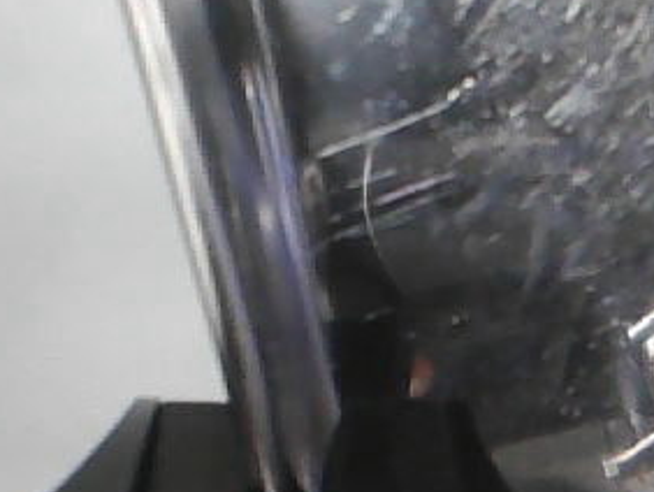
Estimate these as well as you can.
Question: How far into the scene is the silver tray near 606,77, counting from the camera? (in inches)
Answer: 6.0in from the camera.

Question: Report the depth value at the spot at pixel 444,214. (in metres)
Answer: Roughly 0.156m from the viewpoint.

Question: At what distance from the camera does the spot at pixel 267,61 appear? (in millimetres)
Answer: About 142mm from the camera.

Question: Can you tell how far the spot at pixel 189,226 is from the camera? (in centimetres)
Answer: Its depth is about 20.3cm.

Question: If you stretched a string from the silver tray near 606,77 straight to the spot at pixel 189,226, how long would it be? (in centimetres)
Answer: I'd say 8.1cm.

